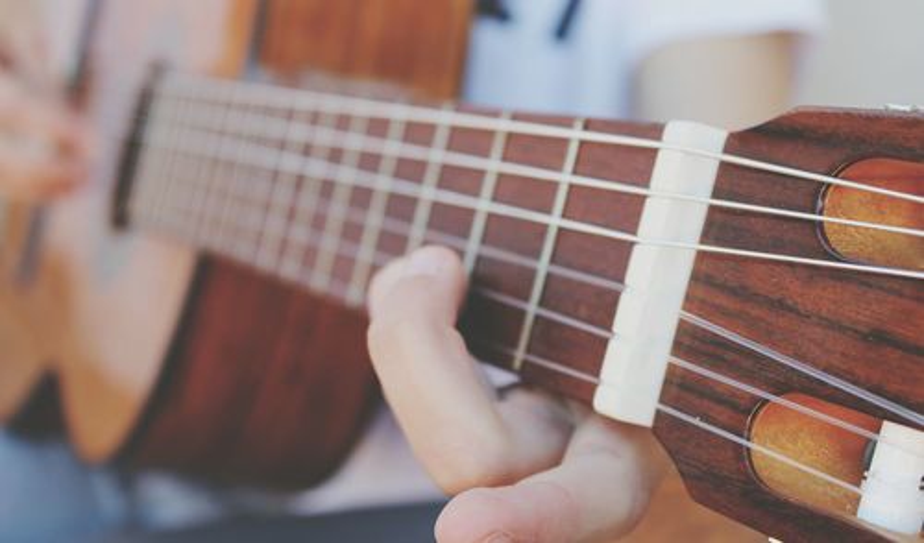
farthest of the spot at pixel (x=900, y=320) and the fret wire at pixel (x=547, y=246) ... the fret wire at pixel (x=547, y=246)
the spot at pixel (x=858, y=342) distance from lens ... 27.6 cm
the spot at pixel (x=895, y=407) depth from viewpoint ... 26.9 cm
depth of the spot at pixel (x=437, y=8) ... 49.3 cm
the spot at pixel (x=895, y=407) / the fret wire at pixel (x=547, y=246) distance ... 9.2 cm
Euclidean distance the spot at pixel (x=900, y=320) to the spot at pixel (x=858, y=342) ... 0.9 cm
